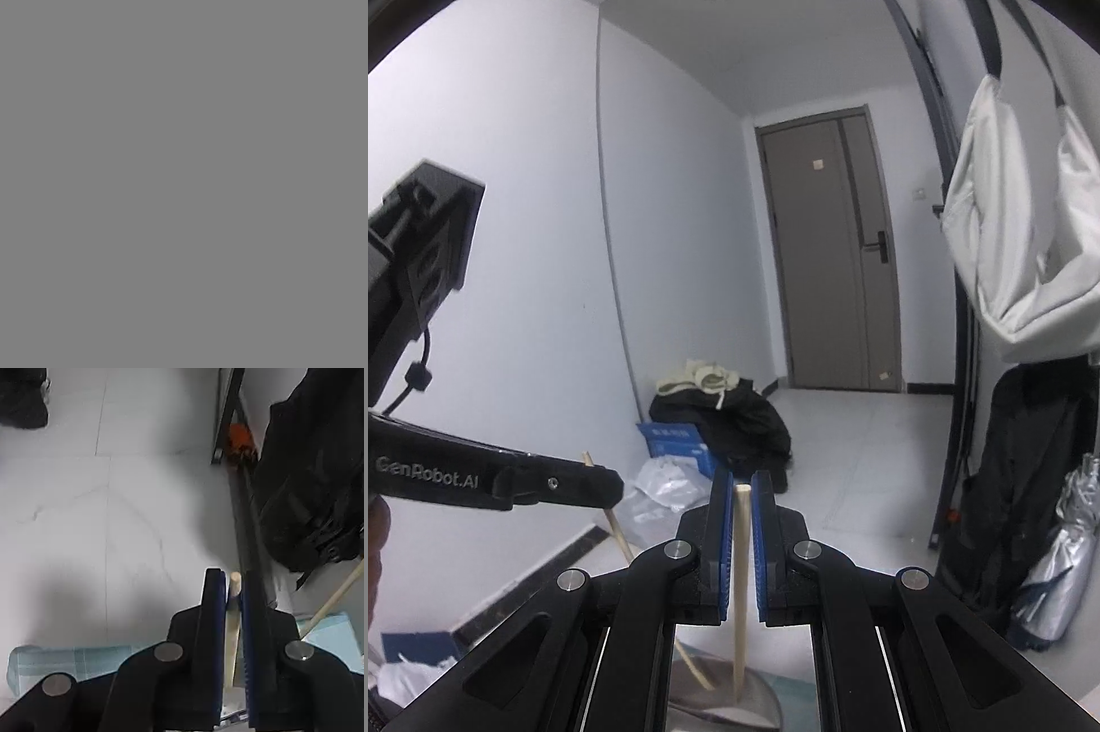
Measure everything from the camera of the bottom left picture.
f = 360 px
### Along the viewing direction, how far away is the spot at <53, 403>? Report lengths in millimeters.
Looks like 1279 mm.

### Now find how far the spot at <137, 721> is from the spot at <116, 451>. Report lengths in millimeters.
roughly 1193 mm

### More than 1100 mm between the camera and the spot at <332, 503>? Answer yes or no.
no

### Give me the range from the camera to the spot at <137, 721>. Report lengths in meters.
Somewhere near 0.061 m.

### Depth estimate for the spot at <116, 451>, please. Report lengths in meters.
About 1.176 m from the camera.

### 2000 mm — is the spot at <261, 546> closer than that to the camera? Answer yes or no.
yes

